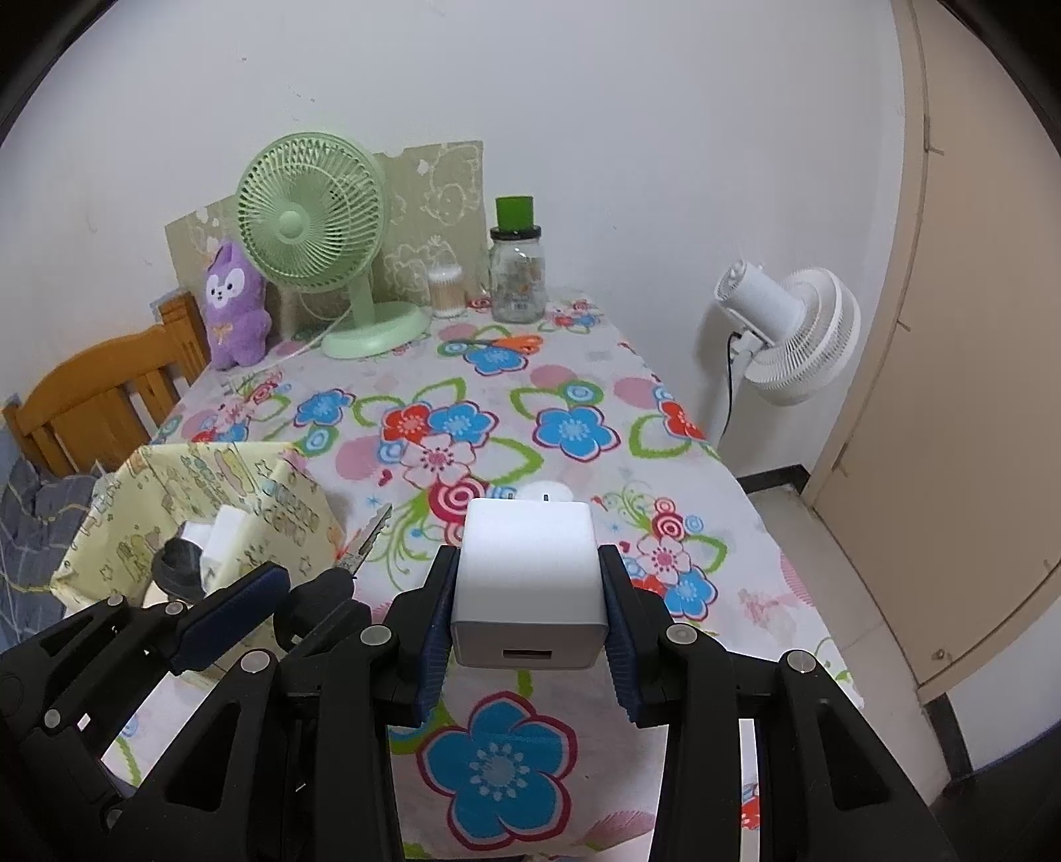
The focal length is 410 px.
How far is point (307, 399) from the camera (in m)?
0.450
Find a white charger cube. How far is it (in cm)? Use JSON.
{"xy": [528, 577], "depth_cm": 10.2}
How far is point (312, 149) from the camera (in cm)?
30.9
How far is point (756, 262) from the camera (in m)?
0.702
